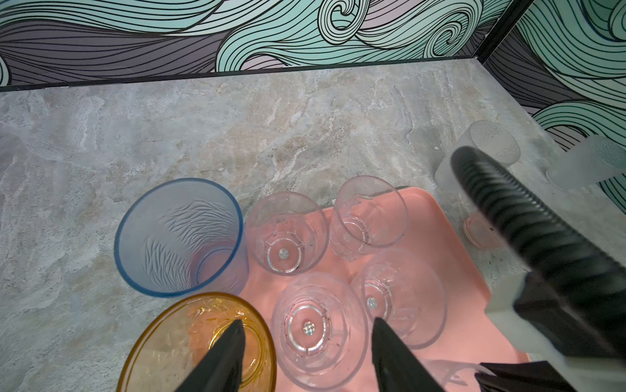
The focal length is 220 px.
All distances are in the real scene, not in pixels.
Prompt: Please estimate how far pixel (160, 130) lies from pixel (412, 153). Tell me briefly.
Response: Between pixel (160, 130) and pixel (412, 153), the distance is 44.9cm.

Prompt: Next: pixel (428, 259) or pixel (320, 130), which is closer to the camera? Use a full sentence.
Response: For pixel (428, 259) versus pixel (320, 130), closer to the camera is pixel (428, 259).

Prompt: Length of the straight line joining pixel (268, 311) and pixel (511, 49)? Tell me briefly.
Response: Straight-line distance, pixel (268, 311) to pixel (511, 49): 85.6cm.

